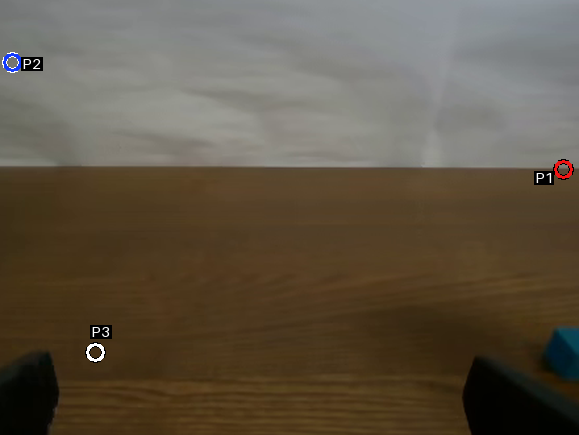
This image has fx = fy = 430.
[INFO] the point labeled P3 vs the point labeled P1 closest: the point labeled P3
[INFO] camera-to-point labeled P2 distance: 53.3 centimetres
